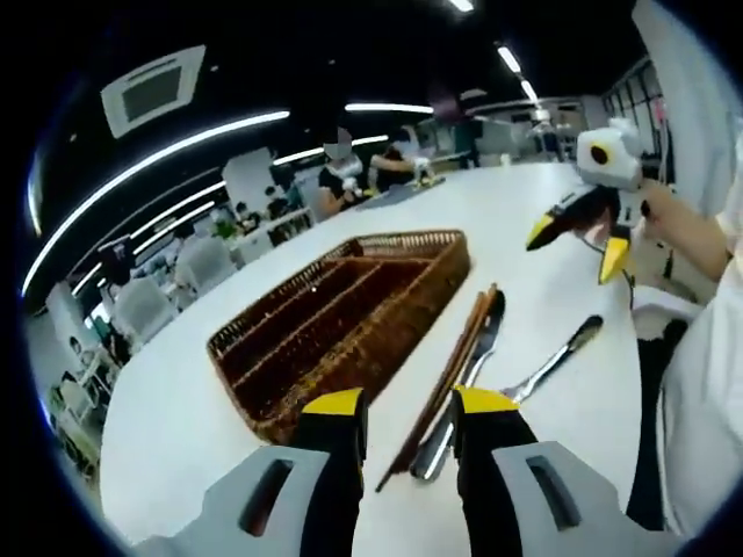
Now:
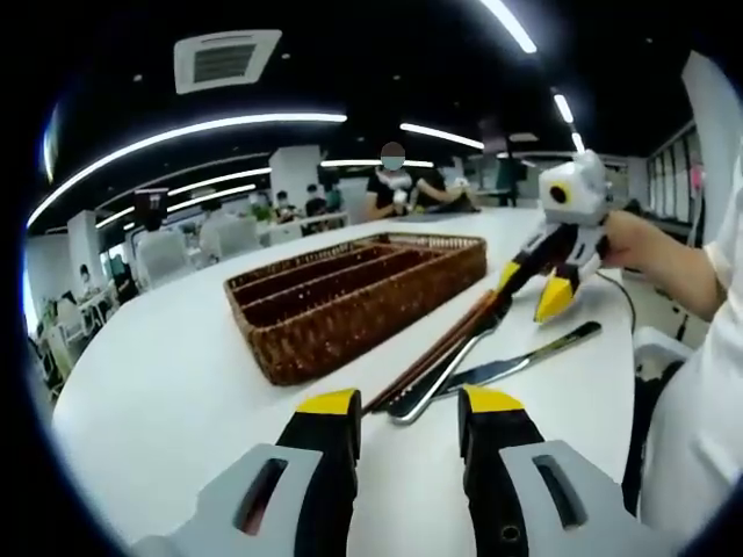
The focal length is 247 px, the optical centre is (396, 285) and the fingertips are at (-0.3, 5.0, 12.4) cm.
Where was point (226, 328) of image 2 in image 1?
[223, 398]
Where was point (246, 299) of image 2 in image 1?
[234, 373]
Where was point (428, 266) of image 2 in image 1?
[411, 291]
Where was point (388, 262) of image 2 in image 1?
[366, 285]
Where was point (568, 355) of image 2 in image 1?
[575, 364]
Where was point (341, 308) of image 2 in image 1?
[334, 375]
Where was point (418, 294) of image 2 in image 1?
[407, 324]
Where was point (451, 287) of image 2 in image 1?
[438, 301]
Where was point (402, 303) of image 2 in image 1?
[392, 340]
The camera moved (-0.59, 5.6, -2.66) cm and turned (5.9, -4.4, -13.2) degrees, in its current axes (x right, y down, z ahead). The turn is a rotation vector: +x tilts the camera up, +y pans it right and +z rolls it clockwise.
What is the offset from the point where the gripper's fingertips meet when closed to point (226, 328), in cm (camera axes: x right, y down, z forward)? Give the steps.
In image 1: (223, 398)
Lens distortion: too large to triangulate
Depth ≈ 26.8 cm
Right of the camera ≈ -22.6 cm
Down from the camera ≈ 5.8 cm
From the fingertips = (right, down, depth) - fingertips = (-22.6, 5.8, 26.8) - (-0.3, 5.0, 12.4) = (-22.3, 0.8, 14.4) cm
Between the fingers? no
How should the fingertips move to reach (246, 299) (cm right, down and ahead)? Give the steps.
In image 1: (234, 373)
Lens distortion: too large to triangulate
Depth ≈ 27.7 cm
Right of the camera ≈ -19.5 cm
Down from the camera ≈ 1.8 cm
From the fingertips = (right, down, depth) - fingertips = (-19.5, 1.8, 27.7) - (-0.3, 5.0, 12.4) = (-19.2, -3.2, 15.3) cm
Between the fingers? no
